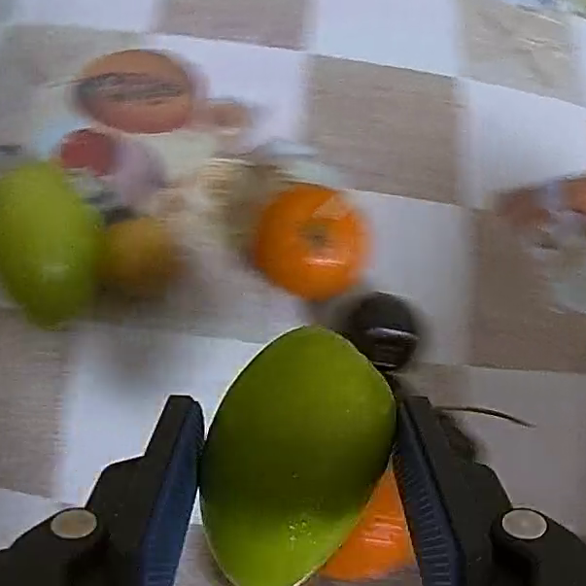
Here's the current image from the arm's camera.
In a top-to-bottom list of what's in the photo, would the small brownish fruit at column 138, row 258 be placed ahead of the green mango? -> yes
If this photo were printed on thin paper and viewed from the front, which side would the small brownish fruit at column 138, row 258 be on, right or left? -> left
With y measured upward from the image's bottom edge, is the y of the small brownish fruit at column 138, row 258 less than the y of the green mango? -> no
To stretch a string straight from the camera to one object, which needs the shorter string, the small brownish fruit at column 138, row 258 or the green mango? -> the green mango
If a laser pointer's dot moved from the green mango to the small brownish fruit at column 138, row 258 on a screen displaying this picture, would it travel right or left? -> left
